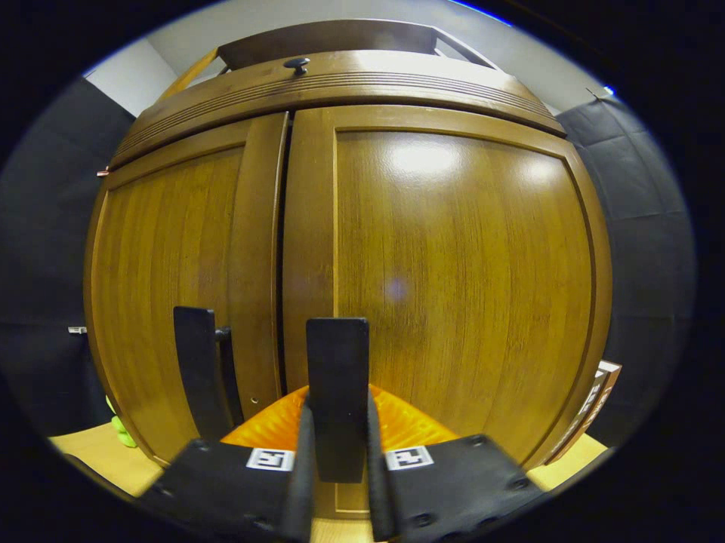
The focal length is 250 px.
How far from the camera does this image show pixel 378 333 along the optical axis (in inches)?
5.60

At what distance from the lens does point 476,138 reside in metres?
0.15

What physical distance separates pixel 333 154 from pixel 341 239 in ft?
0.23

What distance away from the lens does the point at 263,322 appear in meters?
0.14

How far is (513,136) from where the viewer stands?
150mm

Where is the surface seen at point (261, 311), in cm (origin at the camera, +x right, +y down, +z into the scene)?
(-6.4, 2.9, 14.2)

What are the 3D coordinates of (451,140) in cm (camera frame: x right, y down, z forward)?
(7.1, -11.3, 15.1)

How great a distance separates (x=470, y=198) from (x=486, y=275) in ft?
0.19

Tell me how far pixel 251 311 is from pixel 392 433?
0.384 ft

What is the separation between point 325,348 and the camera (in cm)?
10.5

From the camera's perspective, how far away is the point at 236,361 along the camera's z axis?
0.457 ft

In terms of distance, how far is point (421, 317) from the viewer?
0.14 meters

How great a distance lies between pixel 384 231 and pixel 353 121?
0.11 meters

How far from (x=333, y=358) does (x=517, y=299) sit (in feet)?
0.42

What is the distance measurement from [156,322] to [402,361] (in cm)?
19.8

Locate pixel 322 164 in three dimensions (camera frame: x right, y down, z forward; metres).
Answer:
(-0.026, -0.083, 0.148)

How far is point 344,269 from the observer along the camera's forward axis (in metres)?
0.15

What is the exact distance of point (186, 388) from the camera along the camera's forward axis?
0.329ft
